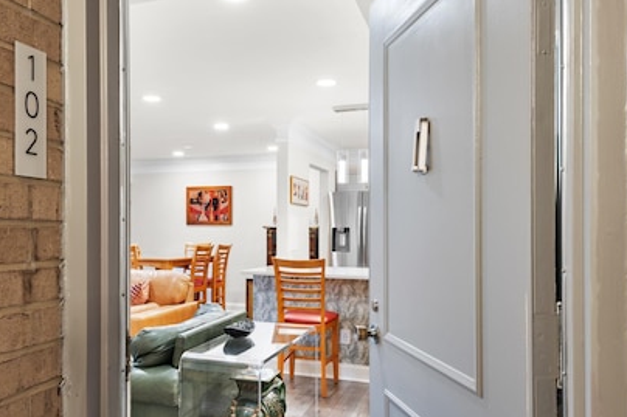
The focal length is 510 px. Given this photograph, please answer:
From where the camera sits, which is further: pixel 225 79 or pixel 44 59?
pixel 225 79

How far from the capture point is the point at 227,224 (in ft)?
27.3

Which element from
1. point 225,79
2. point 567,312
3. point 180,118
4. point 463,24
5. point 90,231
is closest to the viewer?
point 567,312

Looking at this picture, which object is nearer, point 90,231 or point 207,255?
point 90,231

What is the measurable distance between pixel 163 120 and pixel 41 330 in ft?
16.6

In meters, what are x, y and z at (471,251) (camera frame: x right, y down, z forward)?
(0.34, 0.10, 1.18)

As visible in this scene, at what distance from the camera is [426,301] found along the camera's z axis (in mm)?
1384

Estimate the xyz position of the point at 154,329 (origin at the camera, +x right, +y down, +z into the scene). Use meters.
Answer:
(-0.80, 0.61, 2.45)

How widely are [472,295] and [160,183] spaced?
26.4 ft

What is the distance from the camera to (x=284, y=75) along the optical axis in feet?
13.5

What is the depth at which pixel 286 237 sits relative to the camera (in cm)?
603

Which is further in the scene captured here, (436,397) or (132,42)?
(132,42)

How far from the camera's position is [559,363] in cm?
93

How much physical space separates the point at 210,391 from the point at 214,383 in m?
0.04

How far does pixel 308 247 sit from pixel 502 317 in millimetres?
5932

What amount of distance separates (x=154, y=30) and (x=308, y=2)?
98 cm

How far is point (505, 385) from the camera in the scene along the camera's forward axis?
103 cm

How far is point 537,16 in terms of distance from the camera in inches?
39.8

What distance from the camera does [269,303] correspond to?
4702mm

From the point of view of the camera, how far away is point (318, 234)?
23.5ft

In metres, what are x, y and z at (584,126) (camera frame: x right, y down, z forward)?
(0.38, -0.11, 0.82)

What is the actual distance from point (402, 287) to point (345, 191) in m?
6.42

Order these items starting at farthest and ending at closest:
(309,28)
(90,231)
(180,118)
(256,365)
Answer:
(180,118)
(309,28)
(256,365)
(90,231)
